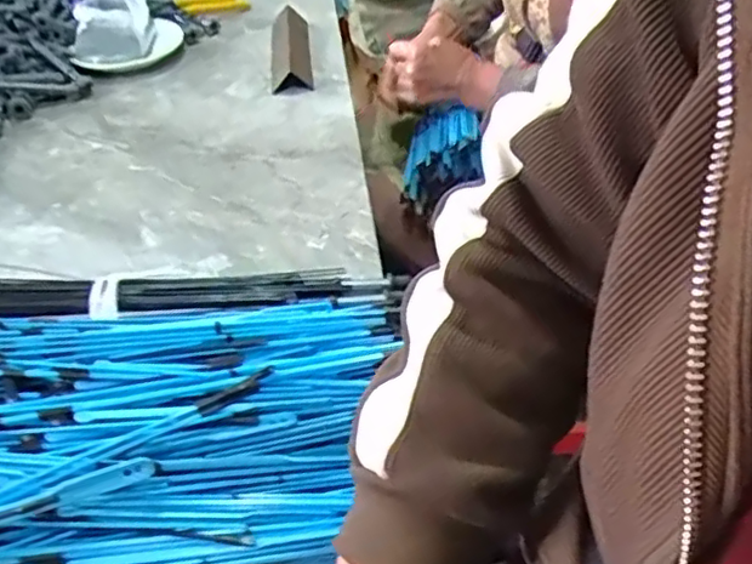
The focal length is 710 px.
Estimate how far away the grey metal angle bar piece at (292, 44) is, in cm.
91.5
